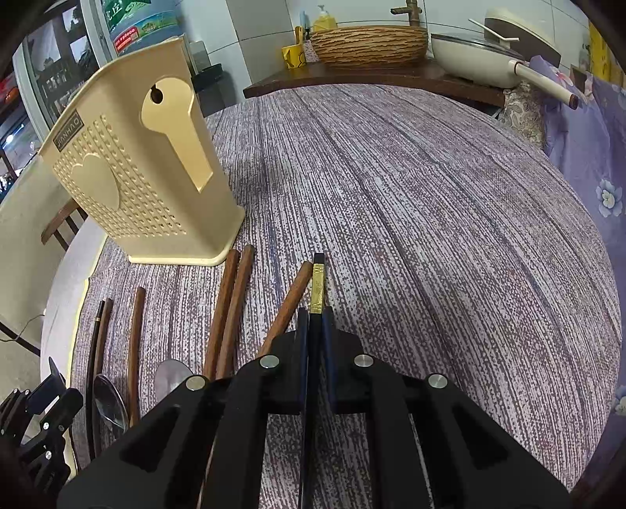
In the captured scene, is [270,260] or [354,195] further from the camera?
[354,195]

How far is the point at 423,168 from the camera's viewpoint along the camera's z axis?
194 millimetres

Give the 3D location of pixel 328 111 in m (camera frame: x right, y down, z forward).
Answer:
(0.023, -0.214, 0.320)

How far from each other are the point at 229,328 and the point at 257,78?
0.886m

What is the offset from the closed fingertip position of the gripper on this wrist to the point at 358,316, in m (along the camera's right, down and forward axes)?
(0.023, -0.002, -0.002)

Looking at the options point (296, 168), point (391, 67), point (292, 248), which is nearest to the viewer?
point (292, 248)

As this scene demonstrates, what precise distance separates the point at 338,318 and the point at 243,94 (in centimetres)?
80.9

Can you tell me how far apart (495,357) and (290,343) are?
0.361ft

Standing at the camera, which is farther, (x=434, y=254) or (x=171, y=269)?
(x=171, y=269)

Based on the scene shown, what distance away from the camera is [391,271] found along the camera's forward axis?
0.140 meters

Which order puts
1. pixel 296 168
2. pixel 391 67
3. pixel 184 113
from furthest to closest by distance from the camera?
1. pixel 391 67
2. pixel 296 168
3. pixel 184 113

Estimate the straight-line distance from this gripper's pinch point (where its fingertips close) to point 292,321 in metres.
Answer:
0.013

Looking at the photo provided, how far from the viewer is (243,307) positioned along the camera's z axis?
0.144m

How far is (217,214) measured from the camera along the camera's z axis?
16.0cm

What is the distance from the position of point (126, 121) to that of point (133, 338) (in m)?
0.148

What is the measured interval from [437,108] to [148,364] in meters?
0.461

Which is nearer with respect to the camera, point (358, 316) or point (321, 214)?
point (358, 316)

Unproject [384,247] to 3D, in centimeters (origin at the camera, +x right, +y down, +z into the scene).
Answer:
(4.6, -0.4, 15.2)

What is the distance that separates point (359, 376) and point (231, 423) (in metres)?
0.041

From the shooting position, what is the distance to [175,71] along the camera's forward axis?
0.091 meters

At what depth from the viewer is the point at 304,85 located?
568mm

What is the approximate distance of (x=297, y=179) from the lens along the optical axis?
21.6 cm

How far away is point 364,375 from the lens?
2.65 inches

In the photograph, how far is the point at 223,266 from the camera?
0.168 meters

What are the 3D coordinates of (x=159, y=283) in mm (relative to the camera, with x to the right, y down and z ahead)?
(-128, 25, 170)

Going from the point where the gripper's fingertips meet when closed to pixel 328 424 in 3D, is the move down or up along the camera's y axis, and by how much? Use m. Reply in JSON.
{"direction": "down", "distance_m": 0.046}

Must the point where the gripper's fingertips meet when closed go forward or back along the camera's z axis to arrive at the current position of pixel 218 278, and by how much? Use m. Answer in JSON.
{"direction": "forward", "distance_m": 0.033}
